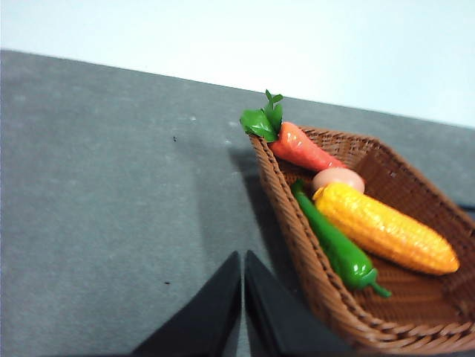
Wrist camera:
**Question:** I'm the arm. In my wrist camera, how far is the brown wicker basket at (415, 327) above or below where I'm pointing?
**Answer:** Down: 0.076m

**Question:** left/right distance from the fingertips to the corn at (387, 227)
**Answer:** Right: 0.129m

**Question:** What is the remaining forward travel for the fingers to reach the carrot at (300, 146)?
**Answer:** 0.268m

**Question:** Looking at the gripper, is the green pepper at (334, 241) off to its left or its right?
**Answer:** Right

**Question:** how far is the brown wicker basket at (415, 327) in front of gripper along the direction its pointing
**Answer:** 0.046m

